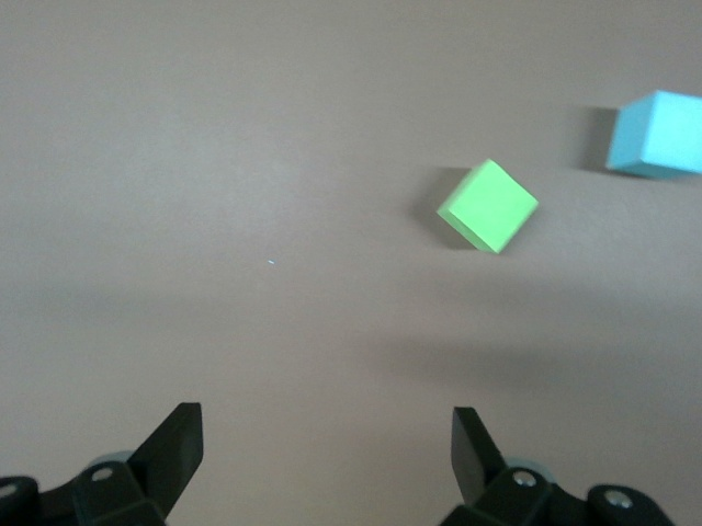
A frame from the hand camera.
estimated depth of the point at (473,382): 459 mm.
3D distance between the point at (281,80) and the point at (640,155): 350 mm.
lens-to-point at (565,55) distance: 425 mm.
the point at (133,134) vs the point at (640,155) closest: The point at (640,155).
